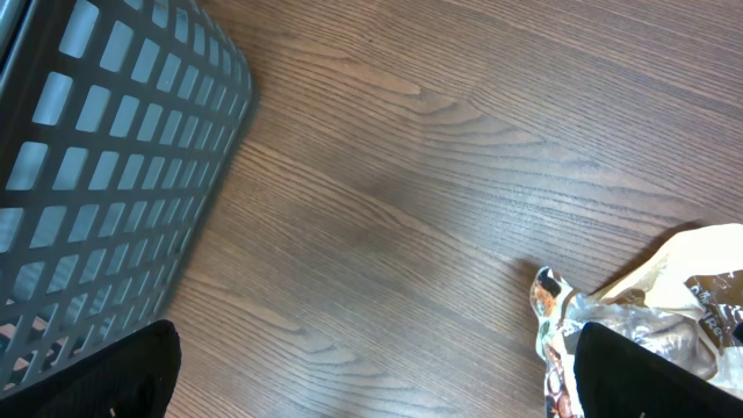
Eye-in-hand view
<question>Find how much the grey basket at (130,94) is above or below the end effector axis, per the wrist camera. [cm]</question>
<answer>3.4 cm up</answer>
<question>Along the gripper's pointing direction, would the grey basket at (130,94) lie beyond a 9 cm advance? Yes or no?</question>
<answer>yes</answer>
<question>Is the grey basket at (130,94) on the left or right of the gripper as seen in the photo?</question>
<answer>left</answer>
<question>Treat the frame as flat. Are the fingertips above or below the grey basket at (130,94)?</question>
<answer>below</answer>
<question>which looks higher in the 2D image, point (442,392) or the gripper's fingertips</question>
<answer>the gripper's fingertips</answer>
